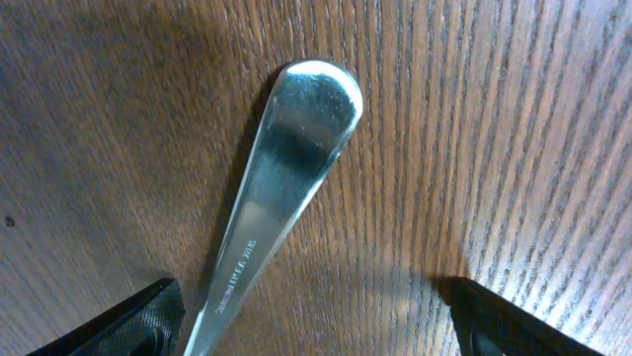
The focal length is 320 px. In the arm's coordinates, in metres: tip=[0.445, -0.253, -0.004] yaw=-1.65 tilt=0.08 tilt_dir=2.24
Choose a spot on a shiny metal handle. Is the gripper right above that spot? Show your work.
Shiny metal handle: at (312, 112)
Spot straight below the gripper: (312, 289)
Error right in the image ~ 0.001 m
Error up in the image ~ 0.056 m
Image right, in the arm's axes = (cos(yaw), sin(yaw)) = (cos(-1.65), sin(-1.65)) = (-0.079, -0.997)
Image up, in the arm's axes = (-sin(yaw), cos(yaw)) = (0.997, -0.079)
Move = error right * image right + error up * image up = 0.001 * (-0.079, -0.997) + 0.056 * (0.997, -0.079) = (0.056, -0.005) m
Goal = tip + move = (0.445, -0.253) + (0.056, -0.005) = (0.501, -0.258) m
Length of the move = sqrt(0.056**2 + (-0.005)**2) = 0.056 m
Lined up (within 0.02 m)? 0.056 >= 0.02, so no
